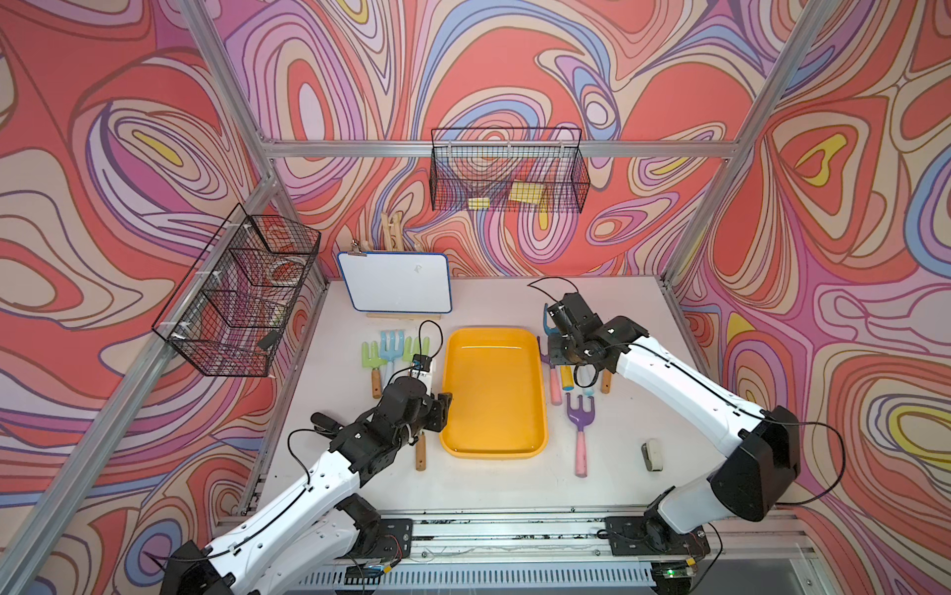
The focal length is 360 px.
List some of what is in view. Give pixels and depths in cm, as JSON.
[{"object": "yellow sticky note", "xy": [522, 192], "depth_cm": 91.0}, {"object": "small white eraser", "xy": [653, 457], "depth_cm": 82.7}, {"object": "blue framed whiteboard", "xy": [415, 283], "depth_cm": 99.4}]
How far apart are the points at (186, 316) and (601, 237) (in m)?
1.074
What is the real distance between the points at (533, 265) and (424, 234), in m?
0.376
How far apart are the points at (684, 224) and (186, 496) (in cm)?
140.8
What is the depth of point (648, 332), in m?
0.560
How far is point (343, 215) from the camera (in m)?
1.082
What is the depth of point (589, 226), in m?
1.120
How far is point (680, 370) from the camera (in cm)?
50.1
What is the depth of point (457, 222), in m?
1.110
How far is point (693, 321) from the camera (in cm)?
113.4
